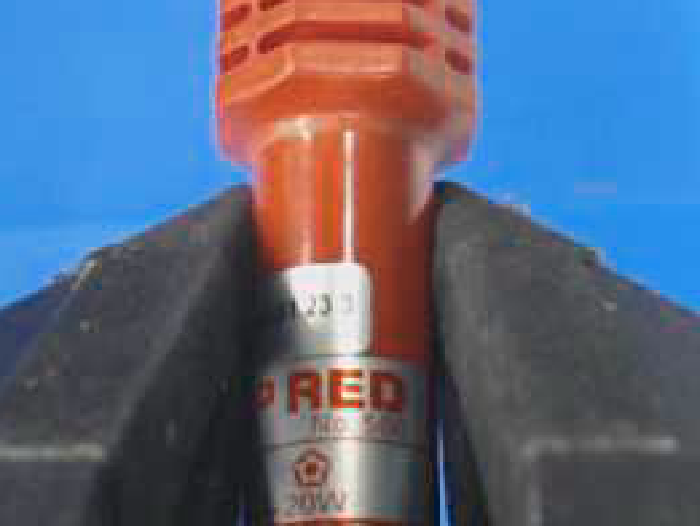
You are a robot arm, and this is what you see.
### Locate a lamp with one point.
I don't see a lamp.

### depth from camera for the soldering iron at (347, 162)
Roughly 14.8 centimeters.

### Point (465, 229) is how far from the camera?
That's 13.7 centimeters.

